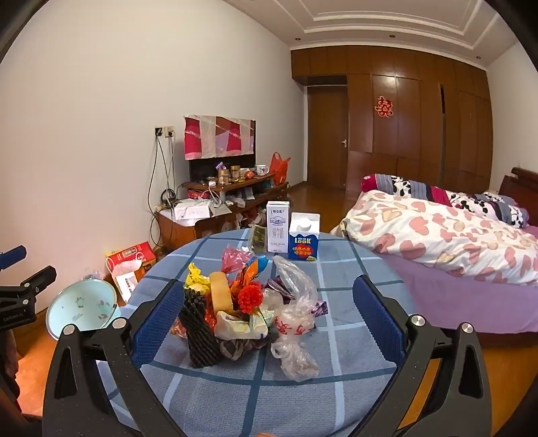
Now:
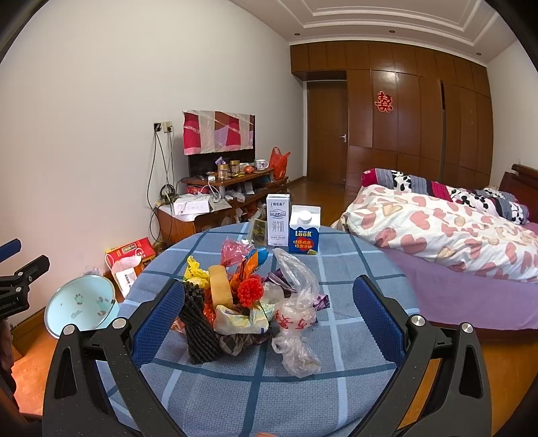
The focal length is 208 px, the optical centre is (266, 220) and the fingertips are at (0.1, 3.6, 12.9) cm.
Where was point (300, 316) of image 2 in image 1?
[298, 322]
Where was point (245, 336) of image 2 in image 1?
[245, 341]
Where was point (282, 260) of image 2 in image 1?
[281, 267]
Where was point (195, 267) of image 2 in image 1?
[196, 273]
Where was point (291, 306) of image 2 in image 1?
[290, 312]
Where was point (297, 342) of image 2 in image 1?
[296, 347]
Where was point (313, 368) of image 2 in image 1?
[311, 372]
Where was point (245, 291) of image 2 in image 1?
[245, 298]
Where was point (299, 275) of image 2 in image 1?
[298, 282]
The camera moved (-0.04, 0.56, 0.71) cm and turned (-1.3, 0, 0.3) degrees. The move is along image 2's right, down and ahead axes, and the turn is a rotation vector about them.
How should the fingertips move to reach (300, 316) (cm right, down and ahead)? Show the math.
Same point in image 1: (298, 322)
Lens distortion: small
With the camera's turn undone = (298, 322) rotated by (1.3, 0, -0.3) degrees = (298, 316)
Shift in x = 298 - 300 = -2 px, too small to triangulate
Estimated depth ≈ 23.4 cm
Right of the camera ≈ 4.1 cm
Down from the camera ≈ 11.8 cm
From the fingertips = (right, down, depth) - fingertips = (4.1, 11.8, 23.4) - (0.1, 3.6, 12.9) = (4.0, 8.2, 10.5) cm
Is that point where the fingertips would close? no
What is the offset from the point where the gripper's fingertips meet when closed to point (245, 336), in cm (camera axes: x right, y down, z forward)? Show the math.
Same point in image 1: (245, 341)
Lens distortion: too large to triangulate
Estimated depth ≈ 25.6 cm
Right of the camera ≈ -2.9 cm
Down from the camera ≈ 16.1 cm
From the fingertips = (right, down, depth) - fingertips = (-2.9, 16.1, 25.6) - (0.1, 3.6, 12.9) = (-3.0, 12.5, 12.7) cm
Is that point where the fingertips would close? no
